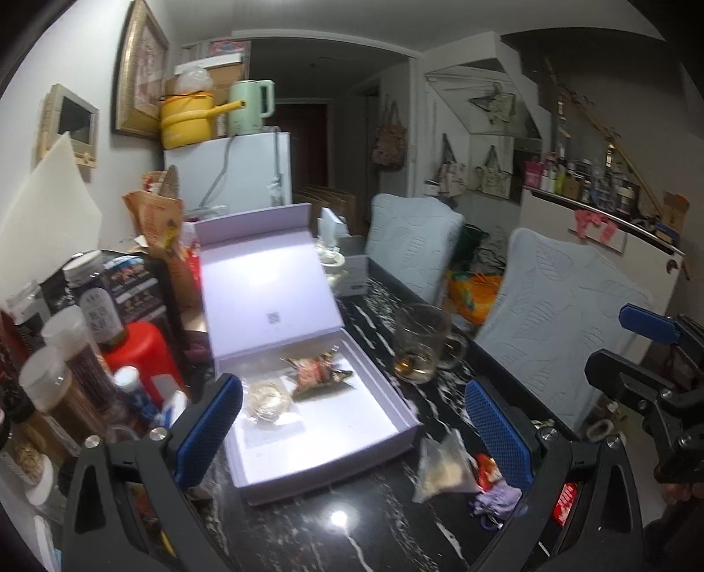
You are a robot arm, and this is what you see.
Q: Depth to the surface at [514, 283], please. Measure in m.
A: Roughly 0.637 metres.
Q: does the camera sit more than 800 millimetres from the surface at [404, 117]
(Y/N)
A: Y.
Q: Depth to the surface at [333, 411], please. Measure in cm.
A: Looks like 36.9 centimetres.
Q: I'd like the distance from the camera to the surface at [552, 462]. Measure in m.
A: It's about 0.048 metres away.
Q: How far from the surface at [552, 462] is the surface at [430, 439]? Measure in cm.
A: Roughly 31.9 centimetres.
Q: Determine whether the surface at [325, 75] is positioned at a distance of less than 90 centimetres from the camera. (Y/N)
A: N.
